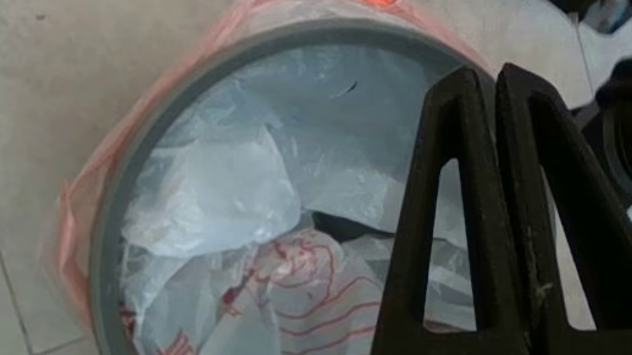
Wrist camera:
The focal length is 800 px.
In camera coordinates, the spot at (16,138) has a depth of 25.6 inches.
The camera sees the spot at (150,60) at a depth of 27.1 inches.
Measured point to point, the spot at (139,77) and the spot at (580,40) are 18.7 inches apart.
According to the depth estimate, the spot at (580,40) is 33.5 inches from the camera.
